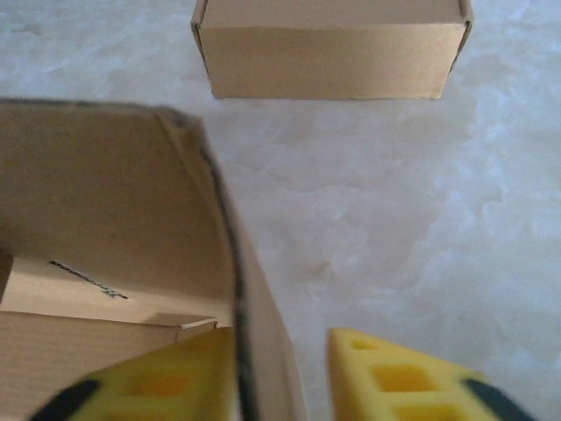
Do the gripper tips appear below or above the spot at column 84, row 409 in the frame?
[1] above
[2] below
[1] above
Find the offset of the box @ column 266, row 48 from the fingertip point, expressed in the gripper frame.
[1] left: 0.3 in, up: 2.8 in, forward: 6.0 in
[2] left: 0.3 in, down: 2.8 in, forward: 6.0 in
[1] left: 0.3 in, up: 2.8 in, forward: 6.0 in
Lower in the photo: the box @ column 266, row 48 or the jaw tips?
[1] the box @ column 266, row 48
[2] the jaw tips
[2] the jaw tips
